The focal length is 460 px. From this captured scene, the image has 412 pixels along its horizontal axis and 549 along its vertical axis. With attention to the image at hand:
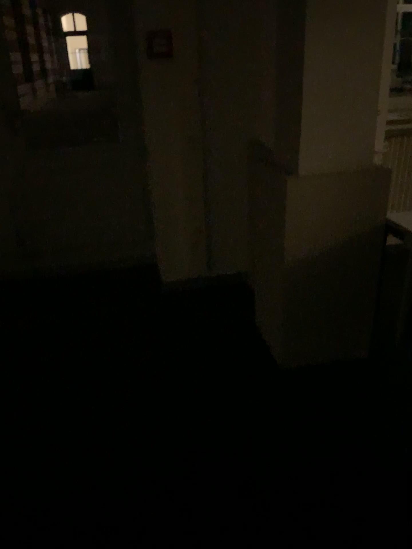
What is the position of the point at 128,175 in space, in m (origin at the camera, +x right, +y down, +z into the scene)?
(-0.54, -0.65, 3.25)

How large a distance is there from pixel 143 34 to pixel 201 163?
0.77 m

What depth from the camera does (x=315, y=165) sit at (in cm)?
196

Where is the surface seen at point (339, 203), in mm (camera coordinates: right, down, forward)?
(584, -283, 2008)

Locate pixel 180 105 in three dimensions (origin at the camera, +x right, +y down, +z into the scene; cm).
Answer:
(-14, -93, 262)

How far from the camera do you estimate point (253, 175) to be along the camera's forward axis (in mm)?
2885

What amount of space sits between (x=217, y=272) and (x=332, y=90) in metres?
1.59

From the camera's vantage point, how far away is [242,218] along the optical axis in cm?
303

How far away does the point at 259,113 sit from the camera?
274 cm

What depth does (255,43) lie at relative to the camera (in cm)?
260

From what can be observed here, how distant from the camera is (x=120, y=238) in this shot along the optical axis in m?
3.44

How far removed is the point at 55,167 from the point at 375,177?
84.0 inches

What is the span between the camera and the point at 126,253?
350cm

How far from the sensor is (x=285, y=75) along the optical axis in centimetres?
200

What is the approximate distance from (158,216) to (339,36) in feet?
5.12

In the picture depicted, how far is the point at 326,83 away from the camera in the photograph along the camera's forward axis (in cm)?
184
